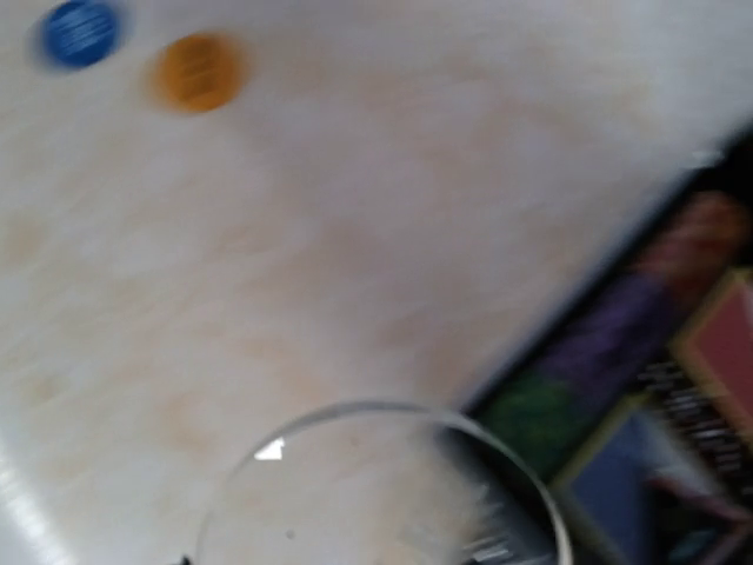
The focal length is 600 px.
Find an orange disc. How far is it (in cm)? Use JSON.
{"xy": [202, 70], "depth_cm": 30.0}
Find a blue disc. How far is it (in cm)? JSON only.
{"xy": [79, 30], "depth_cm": 29.6}
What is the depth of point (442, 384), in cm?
27.5
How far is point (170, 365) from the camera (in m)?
0.259
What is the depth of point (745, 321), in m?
0.278
